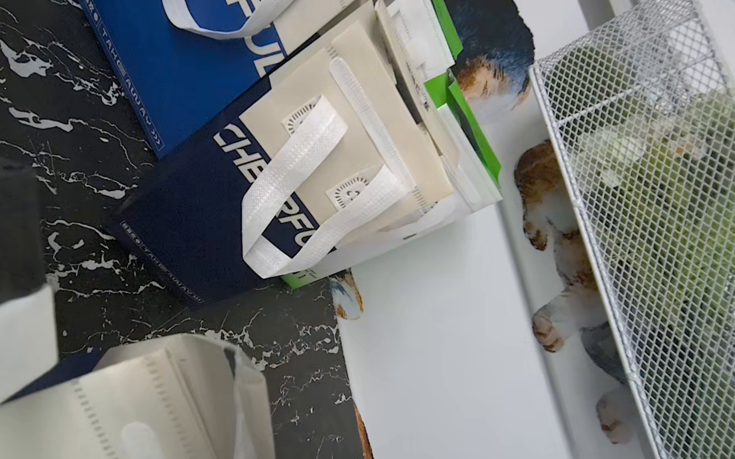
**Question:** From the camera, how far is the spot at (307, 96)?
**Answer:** Maybe 251 mm.

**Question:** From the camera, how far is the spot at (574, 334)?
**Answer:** Maybe 496 mm.

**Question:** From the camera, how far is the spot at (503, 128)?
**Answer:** Maybe 550 mm.

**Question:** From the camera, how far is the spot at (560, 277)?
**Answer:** Maybe 507 mm.

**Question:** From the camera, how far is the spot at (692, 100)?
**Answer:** Maybe 367 mm.

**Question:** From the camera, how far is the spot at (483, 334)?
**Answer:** Maybe 538 mm.

